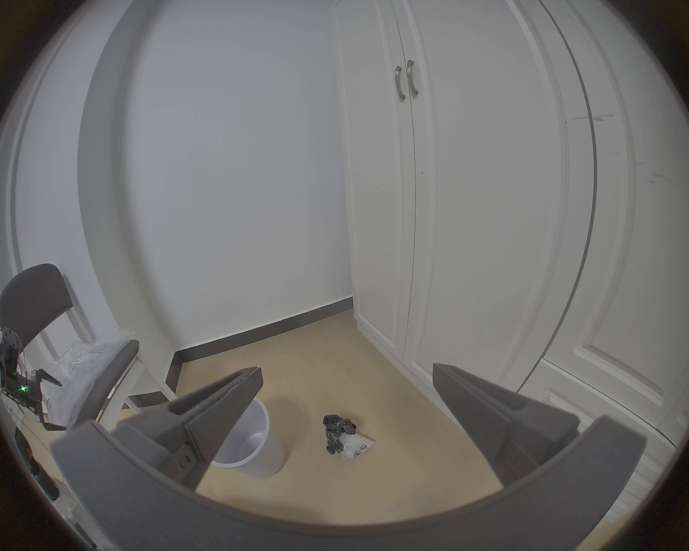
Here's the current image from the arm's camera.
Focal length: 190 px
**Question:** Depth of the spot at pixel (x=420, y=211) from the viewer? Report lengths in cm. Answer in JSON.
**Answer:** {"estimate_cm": 46.4}

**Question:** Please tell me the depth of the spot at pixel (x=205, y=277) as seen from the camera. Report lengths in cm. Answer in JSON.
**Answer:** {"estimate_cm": 77.5}

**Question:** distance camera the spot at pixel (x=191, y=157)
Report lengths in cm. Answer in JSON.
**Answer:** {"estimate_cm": 57.3}

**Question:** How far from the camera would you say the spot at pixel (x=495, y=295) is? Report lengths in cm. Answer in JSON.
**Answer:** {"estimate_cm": 33.5}

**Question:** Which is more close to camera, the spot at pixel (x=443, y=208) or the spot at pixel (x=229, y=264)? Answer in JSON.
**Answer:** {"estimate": "spot at pixel (x=443, y=208)"}

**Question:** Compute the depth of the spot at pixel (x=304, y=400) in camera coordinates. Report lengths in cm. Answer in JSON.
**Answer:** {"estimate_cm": 66.9}

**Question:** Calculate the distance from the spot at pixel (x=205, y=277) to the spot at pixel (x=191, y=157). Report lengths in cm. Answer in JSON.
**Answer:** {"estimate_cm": 56.1}

